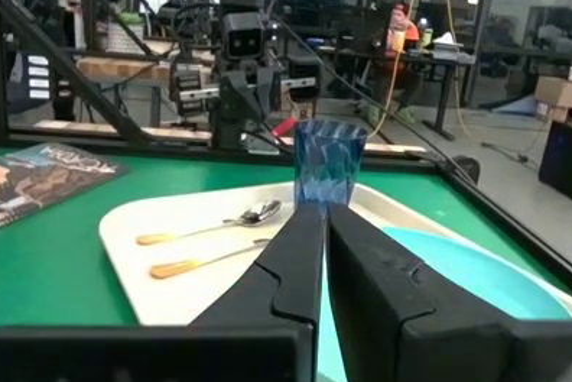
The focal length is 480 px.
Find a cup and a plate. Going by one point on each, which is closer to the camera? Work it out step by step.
Cup: at (330, 142), depth ≈ 54.5 cm
Plate: at (474, 268), depth ≈ 45.9 cm
Depths: 45.9 < 54.5
Closer to the camera: plate
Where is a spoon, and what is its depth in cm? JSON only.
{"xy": [266, 209], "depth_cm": 57.2}
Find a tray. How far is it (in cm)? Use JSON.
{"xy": [169, 301], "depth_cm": 39.9}
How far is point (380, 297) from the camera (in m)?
0.07
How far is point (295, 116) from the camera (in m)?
0.64
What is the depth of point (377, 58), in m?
4.30
